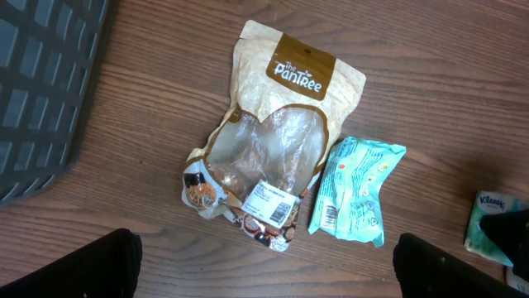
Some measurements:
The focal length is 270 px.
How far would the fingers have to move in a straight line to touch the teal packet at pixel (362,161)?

Around 8.6 inches.

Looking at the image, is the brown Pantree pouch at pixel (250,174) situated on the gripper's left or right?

Left.

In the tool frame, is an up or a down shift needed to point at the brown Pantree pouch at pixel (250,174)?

Down.

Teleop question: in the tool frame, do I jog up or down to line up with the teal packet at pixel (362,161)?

Down.

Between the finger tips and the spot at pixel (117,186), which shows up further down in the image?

The finger tips.

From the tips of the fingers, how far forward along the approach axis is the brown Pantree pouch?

Around 6.5 inches.

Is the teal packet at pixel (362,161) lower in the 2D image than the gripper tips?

No.

